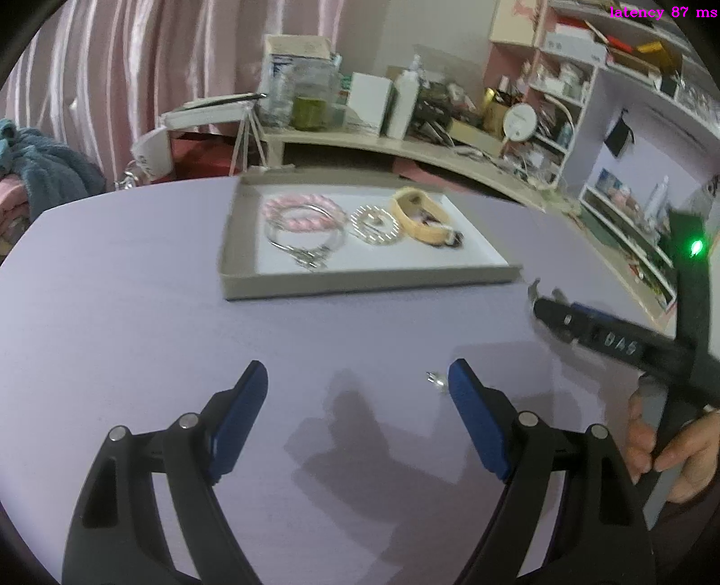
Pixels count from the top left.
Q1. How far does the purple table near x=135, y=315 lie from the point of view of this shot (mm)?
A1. The purple table near x=135, y=315 appears at a camera distance of 167 mm.

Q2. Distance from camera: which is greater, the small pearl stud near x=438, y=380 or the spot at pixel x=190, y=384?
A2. Between the small pearl stud near x=438, y=380 and the spot at pixel x=190, y=384, the greater distance from the camera belongs to the small pearl stud near x=438, y=380.

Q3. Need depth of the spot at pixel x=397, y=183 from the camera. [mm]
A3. By my estimate, the spot at pixel x=397, y=183 is 366 mm from the camera.

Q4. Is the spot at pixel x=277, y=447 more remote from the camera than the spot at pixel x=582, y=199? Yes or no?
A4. no

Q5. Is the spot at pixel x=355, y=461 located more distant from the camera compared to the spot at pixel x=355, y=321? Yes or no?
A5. no

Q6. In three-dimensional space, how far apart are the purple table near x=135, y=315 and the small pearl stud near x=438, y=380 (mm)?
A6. The Euclidean distance from the purple table near x=135, y=315 to the small pearl stud near x=438, y=380 measures 238 mm.

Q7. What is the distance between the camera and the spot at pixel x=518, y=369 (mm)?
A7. The depth at the spot at pixel x=518, y=369 is 199 mm.

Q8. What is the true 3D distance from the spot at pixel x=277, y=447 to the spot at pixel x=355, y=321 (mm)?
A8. The 3D distance between the spot at pixel x=277, y=447 and the spot at pixel x=355, y=321 comes to 109 mm.

